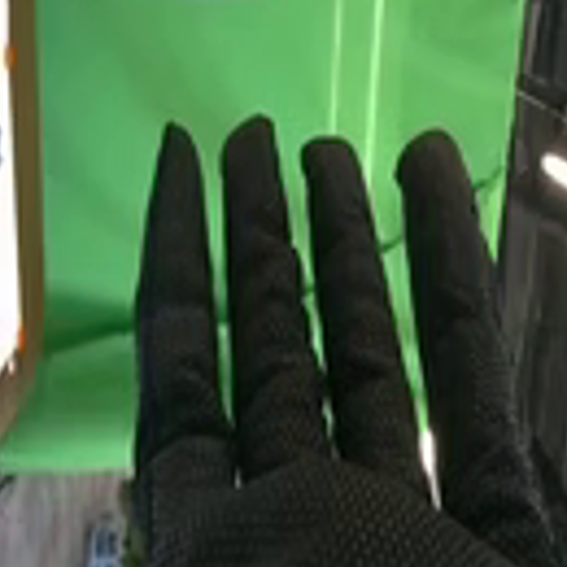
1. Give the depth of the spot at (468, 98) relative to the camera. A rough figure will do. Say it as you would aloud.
five feet
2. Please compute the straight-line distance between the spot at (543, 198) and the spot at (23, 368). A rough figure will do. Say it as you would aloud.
nine feet
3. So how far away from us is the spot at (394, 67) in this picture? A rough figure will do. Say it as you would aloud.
five feet
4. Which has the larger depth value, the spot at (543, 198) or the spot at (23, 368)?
the spot at (543, 198)
